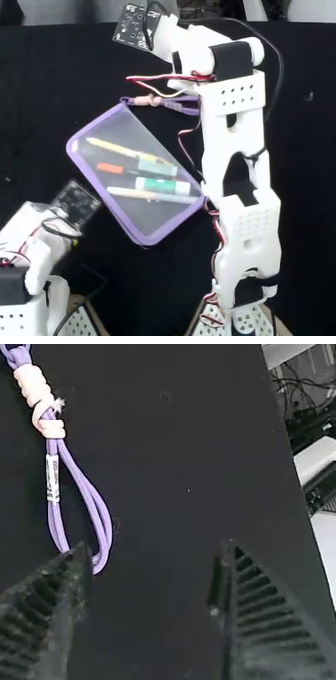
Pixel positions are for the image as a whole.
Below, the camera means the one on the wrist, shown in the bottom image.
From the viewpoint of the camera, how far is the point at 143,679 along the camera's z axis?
0.348 meters

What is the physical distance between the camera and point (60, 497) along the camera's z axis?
0.290 metres

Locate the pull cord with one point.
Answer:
(64,487)

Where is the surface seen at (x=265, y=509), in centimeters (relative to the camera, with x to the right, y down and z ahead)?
(8.1, -0.2, 39.2)

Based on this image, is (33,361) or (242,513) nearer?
(33,361)

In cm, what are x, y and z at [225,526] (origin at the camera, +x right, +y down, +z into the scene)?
(4.5, 1.2, 37.1)

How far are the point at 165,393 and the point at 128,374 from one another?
3.2 centimetres

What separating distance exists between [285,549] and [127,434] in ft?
0.590

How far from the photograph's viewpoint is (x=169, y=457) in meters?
0.336

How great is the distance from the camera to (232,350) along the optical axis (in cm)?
35.7

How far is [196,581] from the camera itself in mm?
362

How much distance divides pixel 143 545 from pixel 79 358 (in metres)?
0.135

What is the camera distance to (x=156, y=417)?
12.83 inches

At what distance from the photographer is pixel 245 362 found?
365 mm

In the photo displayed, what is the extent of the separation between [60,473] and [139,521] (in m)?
0.071

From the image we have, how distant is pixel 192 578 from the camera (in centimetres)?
36.0

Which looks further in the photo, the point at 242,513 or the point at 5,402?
the point at 242,513
